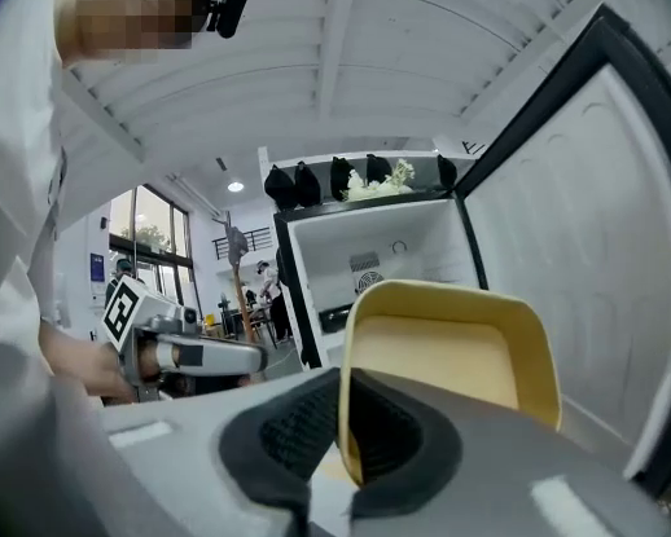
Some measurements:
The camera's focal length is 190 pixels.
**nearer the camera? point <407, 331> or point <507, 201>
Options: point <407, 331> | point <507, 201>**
point <407, 331>

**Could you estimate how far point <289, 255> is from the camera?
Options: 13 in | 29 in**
13 in

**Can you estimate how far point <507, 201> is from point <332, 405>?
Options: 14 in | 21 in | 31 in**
14 in

